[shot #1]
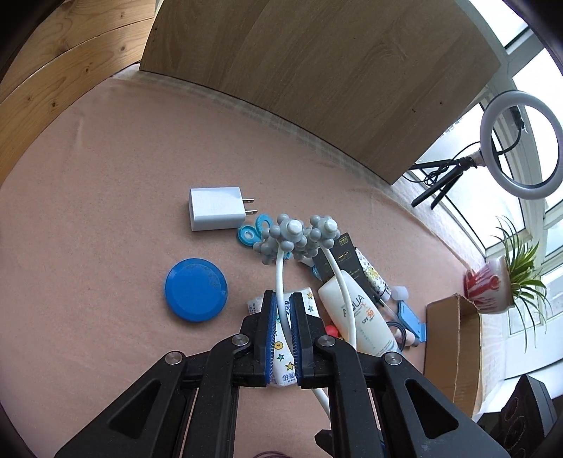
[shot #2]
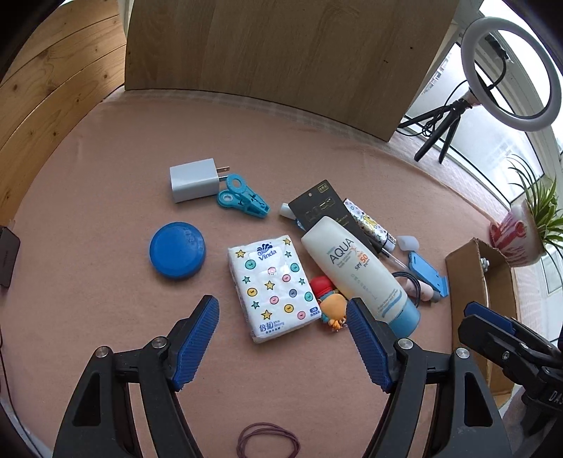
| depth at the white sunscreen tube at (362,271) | 7.1 inches |
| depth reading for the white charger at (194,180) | 7.3 inches |
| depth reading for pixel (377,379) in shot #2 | 2.6 inches |
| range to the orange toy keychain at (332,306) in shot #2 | 6.8 inches |
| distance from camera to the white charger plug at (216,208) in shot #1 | 6.9 inches |
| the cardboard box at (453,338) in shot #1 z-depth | 8.7 inches |
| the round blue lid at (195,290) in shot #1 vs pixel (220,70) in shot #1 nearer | The round blue lid at (195,290) in shot #1 |
